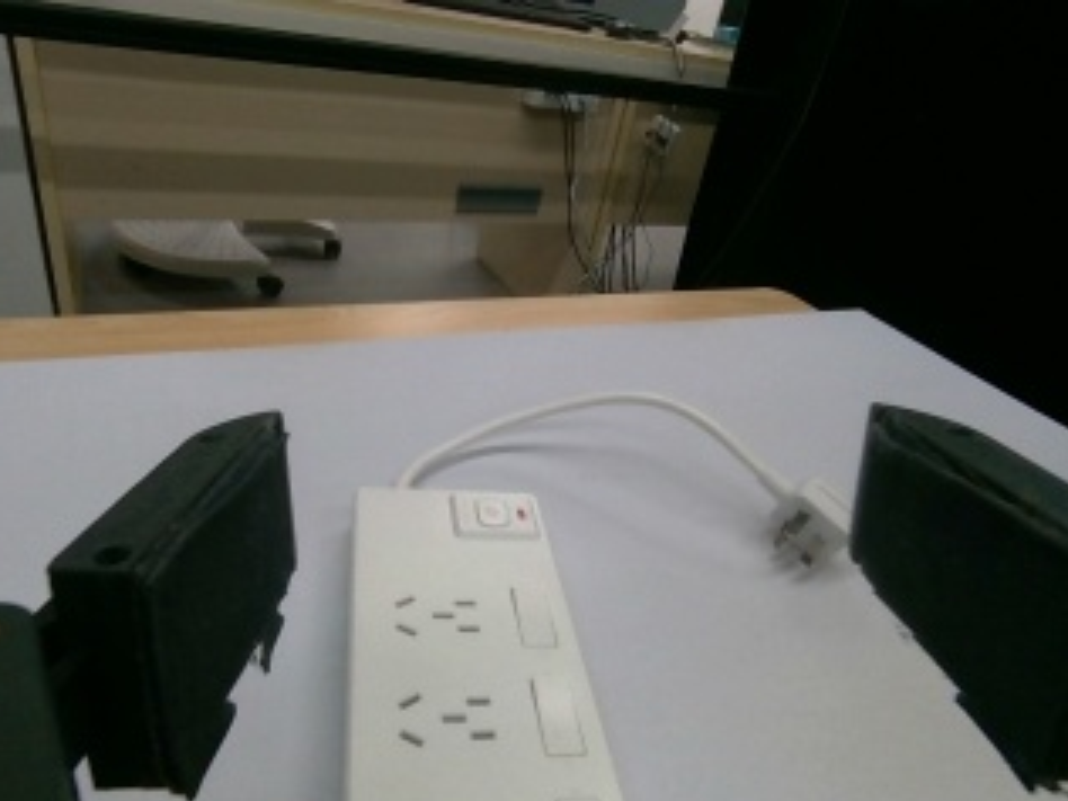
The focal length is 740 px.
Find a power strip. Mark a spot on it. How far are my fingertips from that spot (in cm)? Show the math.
Where the fingertips would meet: pixel (559, 454), depth ≈ 11.4 cm
Power strip: pixel (474, 718), depth ≈ 24.3 cm
Ahead = object depth − fingertip depth = 24.3 − 11.4 = 12.9 cm
Right of the fingertips ≈ -1.7 cm
Down from the fingertips ≈ 9.6 cm
Straight-line distance = √(ahead² + right² + down²) = √(12.9² + (-1.7)² + 9.6²) = 16.2 cm
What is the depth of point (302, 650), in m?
0.282
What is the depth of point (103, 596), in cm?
6.3
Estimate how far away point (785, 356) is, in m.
0.603
